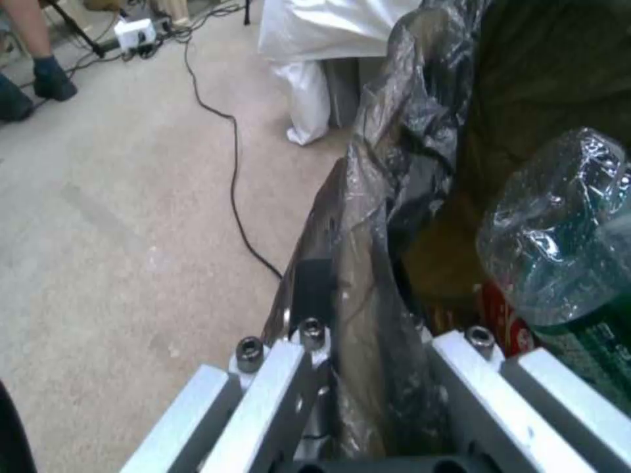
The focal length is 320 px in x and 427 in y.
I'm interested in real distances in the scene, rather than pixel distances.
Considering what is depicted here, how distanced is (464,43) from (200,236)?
75.9 centimetres

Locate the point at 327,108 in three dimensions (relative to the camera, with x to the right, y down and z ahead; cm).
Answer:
(3.6, -27.6, 92.4)

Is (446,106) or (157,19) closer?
(446,106)

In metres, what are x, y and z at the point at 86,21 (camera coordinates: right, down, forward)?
(-1.351, -0.956, 1.897)

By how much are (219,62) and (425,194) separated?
1439mm

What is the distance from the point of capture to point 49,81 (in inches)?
53.67

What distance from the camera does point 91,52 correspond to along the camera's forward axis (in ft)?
5.441

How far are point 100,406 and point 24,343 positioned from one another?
0.266 meters

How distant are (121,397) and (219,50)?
1.208m

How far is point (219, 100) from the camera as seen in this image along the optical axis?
1.198 metres

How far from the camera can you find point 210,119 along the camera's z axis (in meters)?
1.127

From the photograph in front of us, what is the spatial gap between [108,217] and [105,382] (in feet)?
1.368

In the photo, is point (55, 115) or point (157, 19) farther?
point (157, 19)

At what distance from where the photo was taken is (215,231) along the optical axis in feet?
2.678

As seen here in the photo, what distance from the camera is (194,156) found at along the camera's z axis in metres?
1.015

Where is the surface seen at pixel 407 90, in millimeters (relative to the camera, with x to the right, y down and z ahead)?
(41, -48, 142)

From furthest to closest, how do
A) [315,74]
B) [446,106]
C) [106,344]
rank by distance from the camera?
[315,74], [106,344], [446,106]

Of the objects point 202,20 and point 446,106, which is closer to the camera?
point 446,106

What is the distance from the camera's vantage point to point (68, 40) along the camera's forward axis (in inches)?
70.64

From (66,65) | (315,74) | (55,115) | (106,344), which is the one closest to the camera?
(106,344)

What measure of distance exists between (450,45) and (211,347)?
23.82 inches

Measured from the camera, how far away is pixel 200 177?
949 millimetres

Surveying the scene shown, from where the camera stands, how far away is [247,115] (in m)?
1.104
